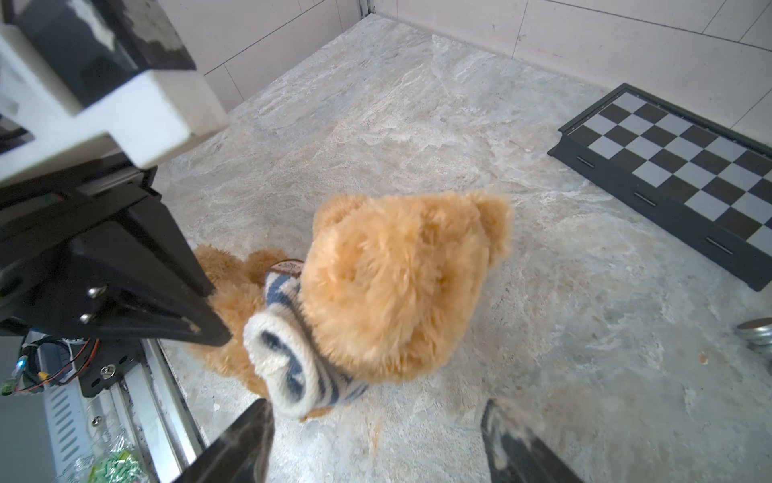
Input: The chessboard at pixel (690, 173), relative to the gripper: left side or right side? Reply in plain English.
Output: Measured against the claw, the chessboard lies right.
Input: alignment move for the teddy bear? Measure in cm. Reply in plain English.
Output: The horizontal and vertical correction to target the teddy bear is 0.8 cm right and 5.2 cm up.
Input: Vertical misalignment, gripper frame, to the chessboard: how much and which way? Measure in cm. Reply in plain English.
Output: Aligning the fingers with the chessboard, as seen in the wrist camera, takes a vertical move of 3.3 cm up.
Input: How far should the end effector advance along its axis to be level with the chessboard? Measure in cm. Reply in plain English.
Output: Ignoring sideways offset, the chessboard is ahead of the fingertips along the gripper's pointing direction by 24.3 cm.
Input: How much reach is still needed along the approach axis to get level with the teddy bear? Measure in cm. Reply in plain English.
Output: Moving straight along its axis, the tool tip reaches the level of the teddy bear after 2.0 cm.
